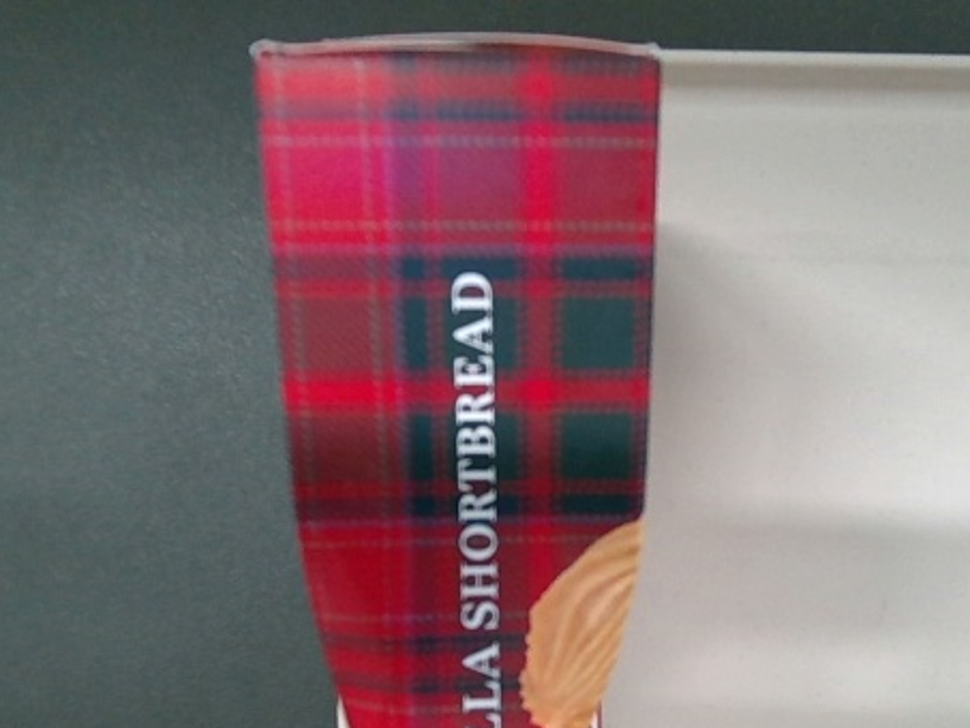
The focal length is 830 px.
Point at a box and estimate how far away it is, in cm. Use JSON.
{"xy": [455, 395], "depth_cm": 8.5}
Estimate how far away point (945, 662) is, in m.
0.232
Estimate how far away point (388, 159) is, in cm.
7.9
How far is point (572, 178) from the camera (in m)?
0.081
